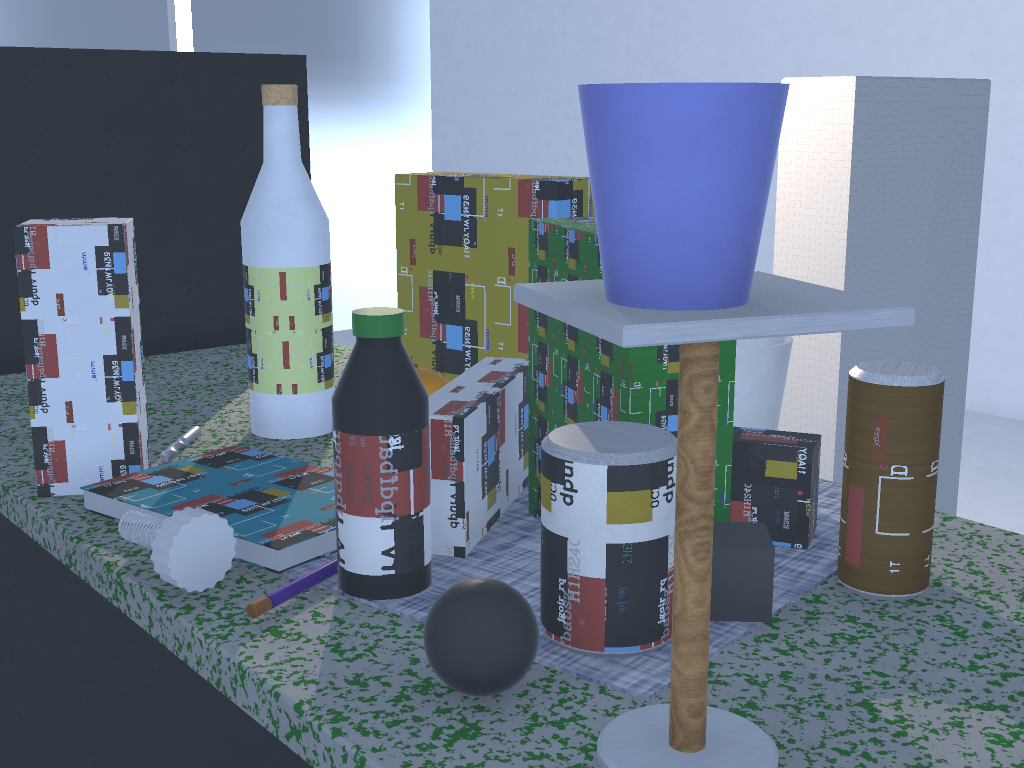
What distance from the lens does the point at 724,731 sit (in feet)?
1.801

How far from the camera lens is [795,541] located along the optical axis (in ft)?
2.598

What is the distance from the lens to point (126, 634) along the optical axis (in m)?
1.474

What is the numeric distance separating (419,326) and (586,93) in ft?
2.131

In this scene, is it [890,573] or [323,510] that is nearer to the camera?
[890,573]

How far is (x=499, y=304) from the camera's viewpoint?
3.370 feet

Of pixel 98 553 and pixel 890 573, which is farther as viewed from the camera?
pixel 98 553

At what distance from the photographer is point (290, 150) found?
40.91 inches

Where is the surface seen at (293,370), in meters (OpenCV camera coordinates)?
(-0.188, -0.012, 1.056)

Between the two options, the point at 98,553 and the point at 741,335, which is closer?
the point at 741,335

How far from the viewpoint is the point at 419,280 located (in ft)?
3.546

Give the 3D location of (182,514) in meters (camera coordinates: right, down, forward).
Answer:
(-0.195, 0.077, 0.724)

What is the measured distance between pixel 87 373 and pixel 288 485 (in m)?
0.172

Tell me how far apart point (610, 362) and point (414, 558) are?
0.530ft

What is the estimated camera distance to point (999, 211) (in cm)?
421.2

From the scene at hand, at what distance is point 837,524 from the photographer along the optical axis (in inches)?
33.03

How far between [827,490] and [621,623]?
1.117 feet
